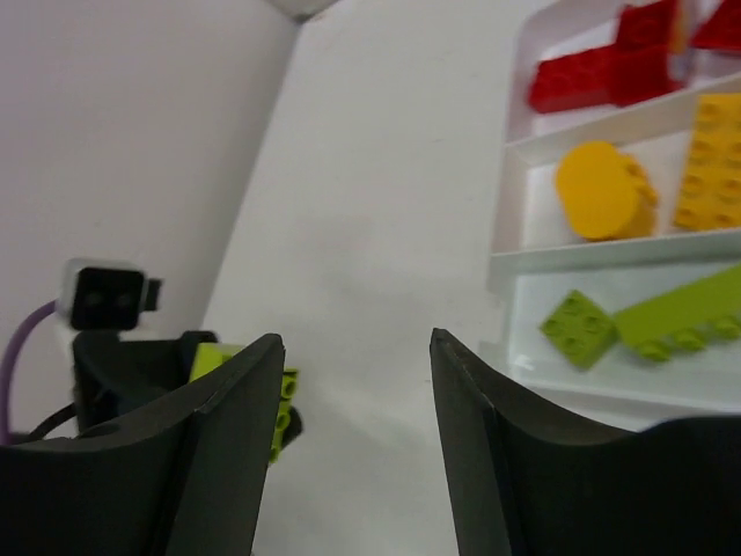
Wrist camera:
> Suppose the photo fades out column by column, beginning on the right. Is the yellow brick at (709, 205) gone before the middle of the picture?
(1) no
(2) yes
2
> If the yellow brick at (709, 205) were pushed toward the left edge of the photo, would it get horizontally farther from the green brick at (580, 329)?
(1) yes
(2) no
2
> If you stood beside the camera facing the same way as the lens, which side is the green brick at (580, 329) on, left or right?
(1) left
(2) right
2
